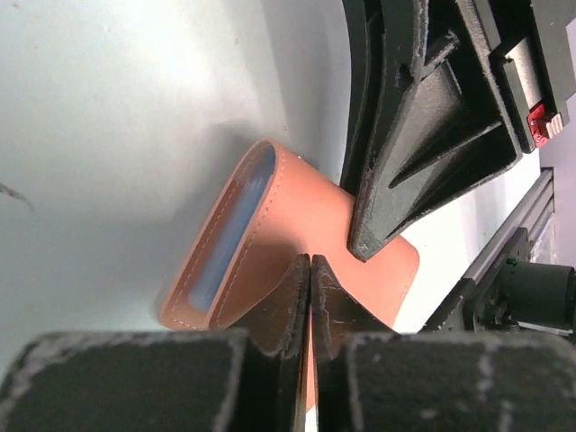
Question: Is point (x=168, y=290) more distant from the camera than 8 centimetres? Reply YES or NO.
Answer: YES

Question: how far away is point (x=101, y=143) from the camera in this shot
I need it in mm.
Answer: 121 millimetres

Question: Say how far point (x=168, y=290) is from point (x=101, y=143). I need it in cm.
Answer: 5.3 centimetres

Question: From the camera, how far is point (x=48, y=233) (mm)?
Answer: 112 millimetres

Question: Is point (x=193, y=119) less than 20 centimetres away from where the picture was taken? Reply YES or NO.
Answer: YES

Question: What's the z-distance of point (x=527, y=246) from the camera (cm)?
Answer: 44.7 centimetres

